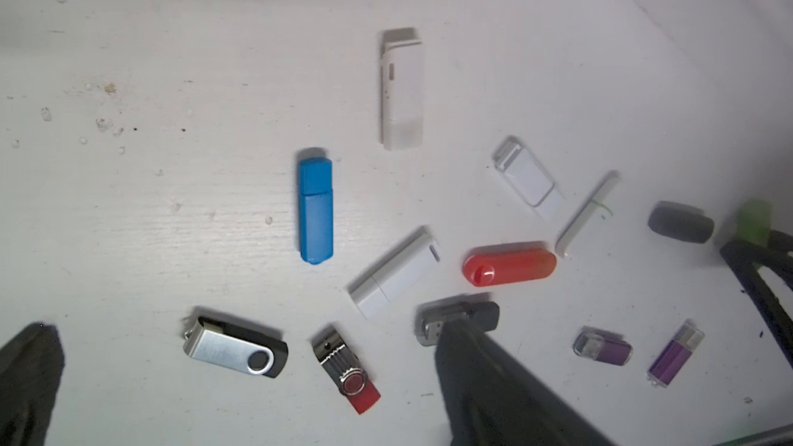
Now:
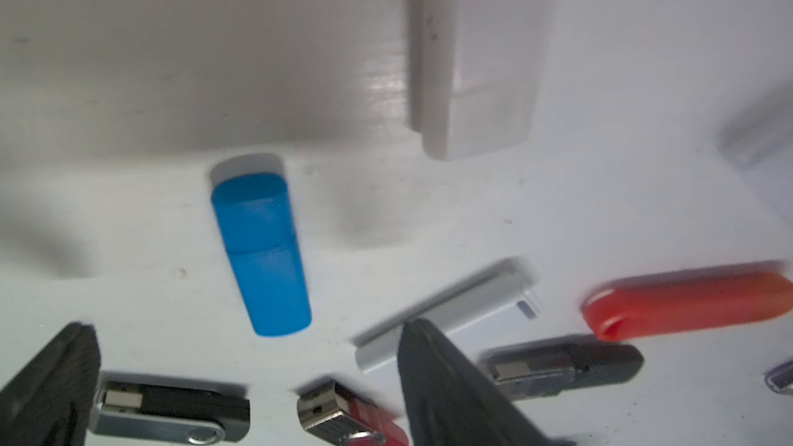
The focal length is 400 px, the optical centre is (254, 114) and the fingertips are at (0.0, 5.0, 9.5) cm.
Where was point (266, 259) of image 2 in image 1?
[319, 200]
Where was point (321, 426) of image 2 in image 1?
[330, 361]
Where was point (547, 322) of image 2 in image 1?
[446, 271]
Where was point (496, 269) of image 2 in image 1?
[418, 232]
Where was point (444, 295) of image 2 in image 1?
[395, 251]
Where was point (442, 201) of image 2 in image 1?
[391, 184]
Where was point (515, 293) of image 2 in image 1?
[428, 242]
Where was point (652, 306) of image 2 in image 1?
[495, 265]
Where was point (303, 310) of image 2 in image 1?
[330, 244]
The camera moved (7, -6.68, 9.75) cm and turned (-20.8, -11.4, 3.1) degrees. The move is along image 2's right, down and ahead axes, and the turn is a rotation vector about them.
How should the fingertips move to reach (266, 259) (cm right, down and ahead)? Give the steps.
Same point in image 1: (319, 200)
Lens distortion: small
Without the rotation = (319, 200) rotated by (20.8, 11.4, -3.1) degrees = (405, 47)
Shift in y = 47 - 259 = -212 px
Pixels from centre = 47 - 114 = -67 px
Depth = (focal length * move down - pixels from centre * move ahead) / shift = (400 * (-6.68) - (-67) * 9.75) / (-212) = (-2672 - (-653.25)) / (-212) = -2018.75 / (-212) = 9.5 cm
Right of the camera ≈ 0.3 cm
Down from the camera ≈ 3.2 cm
From the fingertips = (right, down, depth) - fingertips = (0.3, 3.2, 9.5) - (0.0, 5.0, 9.5) = (0.3, -1.8, 0.0) cm
Would the fingertips close on that exact spot? maybe
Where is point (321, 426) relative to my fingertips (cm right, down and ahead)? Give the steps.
Same point in image 1: (330, 361)
Lens distortion: small
Without the rotation = (330, 361) rotated by (20.8, 11.4, -3.1) degrees = (409, 193)
Shift in y = 193 - 426 = -233 px
Pixels from centre = 193 - 114 = 79 px
Depth = (focal length * move down - pixels from centre * move ahead) / shift = (400 * (-6.68) - 79 * 9.75) / (-233) = (-2672 - 770.25) / (-233) = -3442.25 / (-233) = 14.8 cm
Right of the camera ≈ 2.5 cm
Down from the camera ≈ 10.8 cm
From the fingertips = (right, down, depth) - fingertips = (2.5, 10.8, 14.8) - (0.0, 5.0, 9.5) = (2.5, 5.8, 5.3) cm
Would the fingertips close on that exact spot? no
